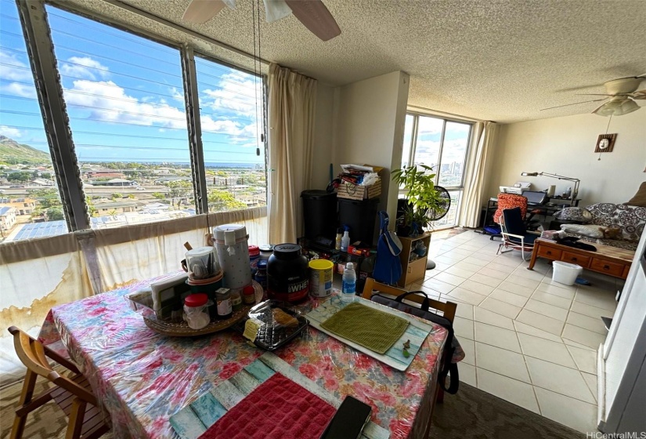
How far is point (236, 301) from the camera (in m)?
1.00
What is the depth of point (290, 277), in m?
1.05
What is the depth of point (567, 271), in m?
2.93
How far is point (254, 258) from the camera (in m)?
1.24
